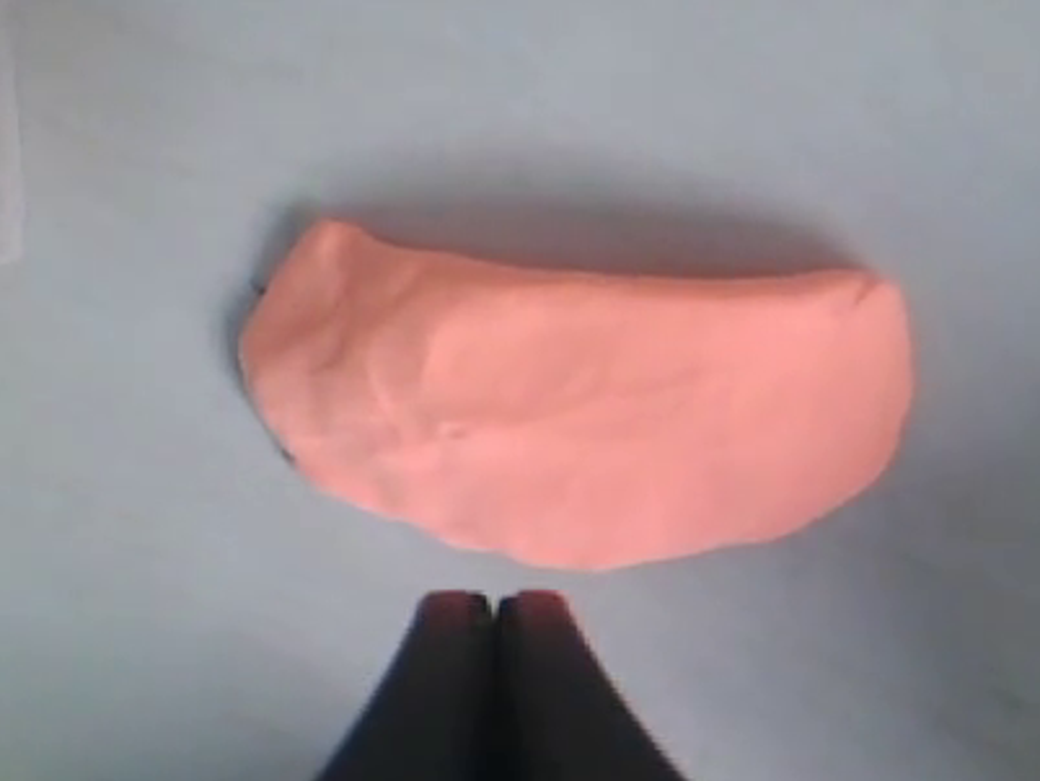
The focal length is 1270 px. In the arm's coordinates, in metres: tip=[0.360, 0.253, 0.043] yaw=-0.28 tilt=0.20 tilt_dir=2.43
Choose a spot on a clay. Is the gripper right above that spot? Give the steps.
Clay: at (557, 420)
Where the gripper would land: (561, 475)
Gap right in the picture ≈ -0.001 m
Gap up in the picture ≈ 0.009 m
Picture right, in the arm's axes = (cos(yaw), sin(yaw)) = (cos(-0.28), sin(-0.28)) = (0.961, -0.276)
Picture up, in the arm's axes = (-sin(yaw), cos(yaw)) = (0.276, 0.961)
Move = gap right * picture right + gap up * picture up = -0.001 * (0.961, -0.276) + 0.009 * (0.276, 0.961) = (0.002, 0.009) m
New position = tip + move = (0.360, 0.253) + (0.002, 0.009) = (0.362, 0.262) m
Distance to move = sqrt(0.002^2 + 0.009^2) = 0.009 m
Lined up (within 0.02 m)? 0.009 < 0.02, so yes
